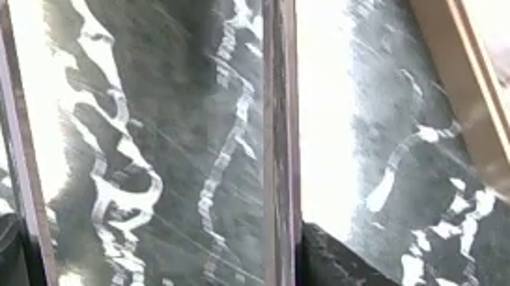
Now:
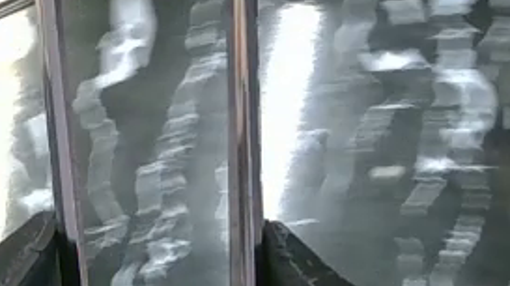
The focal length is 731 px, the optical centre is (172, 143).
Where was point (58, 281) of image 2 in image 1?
on the gripper
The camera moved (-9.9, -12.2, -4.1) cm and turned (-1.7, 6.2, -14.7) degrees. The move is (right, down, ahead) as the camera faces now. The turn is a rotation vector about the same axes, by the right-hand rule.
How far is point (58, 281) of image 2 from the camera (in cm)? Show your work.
In image 1: it moves with the camera, so can't triangulate
Depth by eye ≈ 13.6 cm
